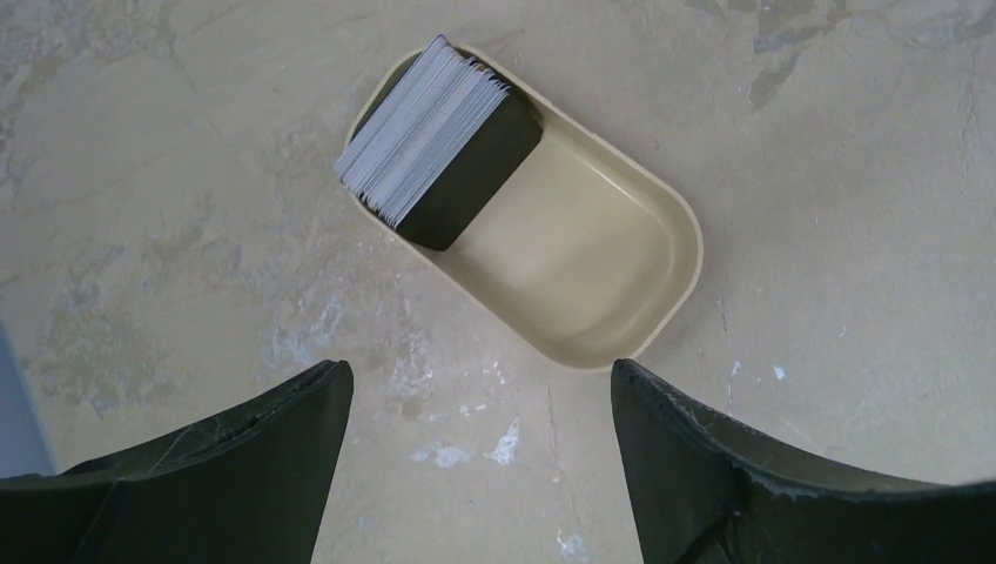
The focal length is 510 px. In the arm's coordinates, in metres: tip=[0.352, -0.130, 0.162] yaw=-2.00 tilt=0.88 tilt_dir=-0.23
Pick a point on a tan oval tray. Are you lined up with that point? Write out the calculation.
Tan oval tray: at (576, 255)
Where the gripper would land, going straight down: (542, 339)
Error right in the picture ≈ 0.015 m
Error up in the picture ≈ 0.046 m
Picture right, in the arm's axes = (cos(yaw), sin(yaw)) = (cos(-2.00), sin(-2.00)) = (-0.416, -0.909)
Picture up, in the arm's axes = (-sin(yaw), cos(yaw)) = (0.909, -0.416)
Move = error right * picture right + error up * picture up = 0.015 * (-0.416, -0.909) + 0.046 * (0.909, -0.416) = (0.036, -0.033) m
New position = tip + move = (0.352, -0.130) + (0.036, -0.033) = (0.388, -0.163) m
Length of the move = sqrt(0.036^2 + (-0.033)^2) = 0.049 m
Lined up (within 0.02 m)? 0.049 >= 0.02, so no
